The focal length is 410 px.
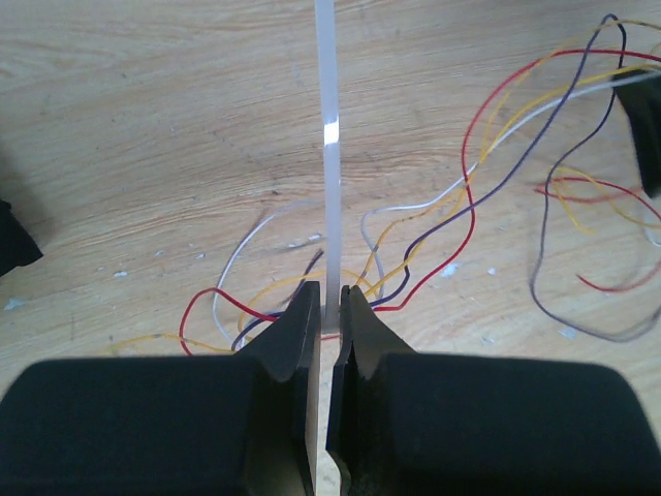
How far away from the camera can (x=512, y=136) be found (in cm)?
31.7

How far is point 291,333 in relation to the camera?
95 mm

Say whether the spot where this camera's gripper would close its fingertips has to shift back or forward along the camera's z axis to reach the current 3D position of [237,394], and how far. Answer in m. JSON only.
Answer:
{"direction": "back", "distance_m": 0.110}

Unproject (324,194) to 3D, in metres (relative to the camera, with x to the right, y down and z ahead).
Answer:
(-0.004, -0.039, 0.291)

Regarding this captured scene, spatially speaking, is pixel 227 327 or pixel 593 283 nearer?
pixel 227 327

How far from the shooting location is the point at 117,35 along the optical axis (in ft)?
0.87

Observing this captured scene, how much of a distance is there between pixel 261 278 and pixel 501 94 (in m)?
0.23

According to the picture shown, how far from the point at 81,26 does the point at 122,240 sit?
142 millimetres

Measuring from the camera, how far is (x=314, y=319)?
11.2cm

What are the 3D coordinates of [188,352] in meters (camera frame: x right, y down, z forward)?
(-0.097, 0.071, 0.276)

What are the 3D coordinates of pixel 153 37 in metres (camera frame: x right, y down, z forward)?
(-0.120, -0.142, 0.270)

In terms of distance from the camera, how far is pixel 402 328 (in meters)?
0.30

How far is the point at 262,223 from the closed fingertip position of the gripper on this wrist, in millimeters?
145

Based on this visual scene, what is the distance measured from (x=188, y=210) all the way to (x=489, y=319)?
238mm

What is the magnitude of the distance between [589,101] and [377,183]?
19.4 centimetres

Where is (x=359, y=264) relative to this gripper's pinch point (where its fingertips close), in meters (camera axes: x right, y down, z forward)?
(0.027, -0.007, 0.146)

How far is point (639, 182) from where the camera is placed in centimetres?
33.7

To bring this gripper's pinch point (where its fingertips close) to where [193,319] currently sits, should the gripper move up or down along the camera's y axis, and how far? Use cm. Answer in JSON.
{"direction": "down", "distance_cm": 3.0}

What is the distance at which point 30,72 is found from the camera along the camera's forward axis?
25.7 cm

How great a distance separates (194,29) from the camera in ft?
0.90

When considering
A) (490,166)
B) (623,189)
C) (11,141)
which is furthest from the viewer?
(623,189)

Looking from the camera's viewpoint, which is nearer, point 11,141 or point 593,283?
point 11,141

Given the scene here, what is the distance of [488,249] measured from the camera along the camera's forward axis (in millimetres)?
314

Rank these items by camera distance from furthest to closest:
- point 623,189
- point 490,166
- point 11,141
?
point 623,189 → point 490,166 → point 11,141

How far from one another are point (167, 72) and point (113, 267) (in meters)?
0.14

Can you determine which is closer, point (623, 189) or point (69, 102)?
point (69, 102)

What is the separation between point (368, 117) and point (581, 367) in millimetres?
284
